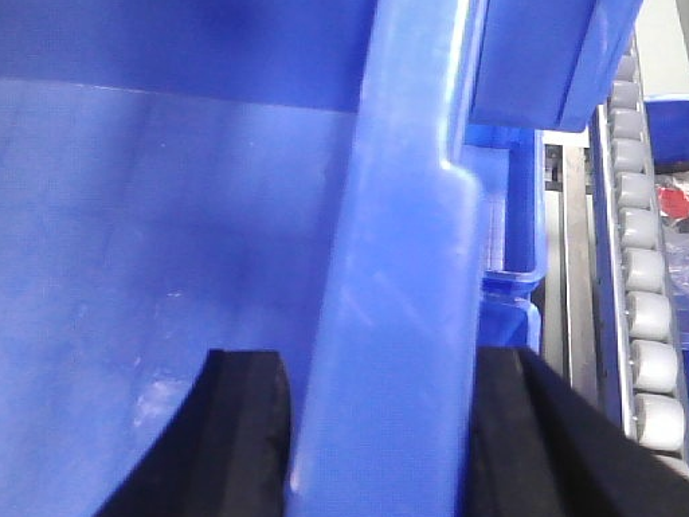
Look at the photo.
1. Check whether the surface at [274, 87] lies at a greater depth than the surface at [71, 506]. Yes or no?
yes
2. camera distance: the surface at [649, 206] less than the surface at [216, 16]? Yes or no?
no
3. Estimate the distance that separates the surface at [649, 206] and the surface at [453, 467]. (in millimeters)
466 mm
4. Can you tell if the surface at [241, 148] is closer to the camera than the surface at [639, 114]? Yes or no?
yes
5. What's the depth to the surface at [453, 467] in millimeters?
87 mm
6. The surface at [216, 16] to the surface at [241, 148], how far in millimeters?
63 mm
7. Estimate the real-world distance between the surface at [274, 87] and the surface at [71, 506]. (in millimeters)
182 mm
